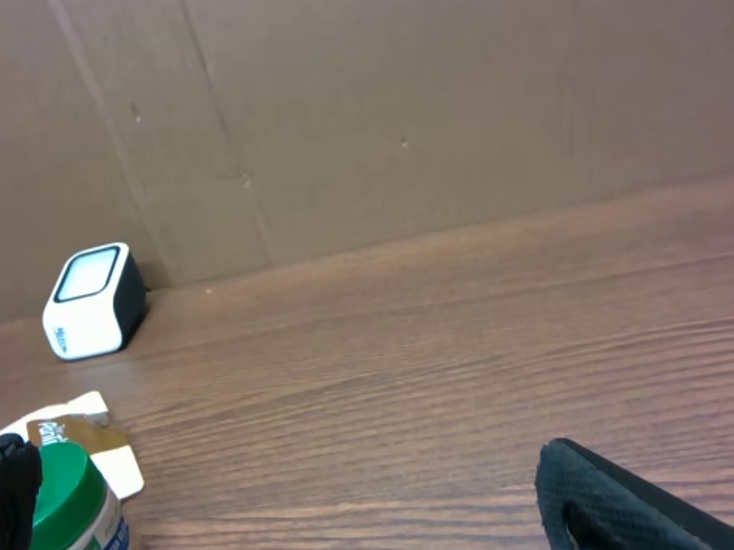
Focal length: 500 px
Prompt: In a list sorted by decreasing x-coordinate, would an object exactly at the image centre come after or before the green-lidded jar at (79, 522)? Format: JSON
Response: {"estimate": "before"}

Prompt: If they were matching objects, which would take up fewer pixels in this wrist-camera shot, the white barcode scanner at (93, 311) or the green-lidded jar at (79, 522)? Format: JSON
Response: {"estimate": "the white barcode scanner"}

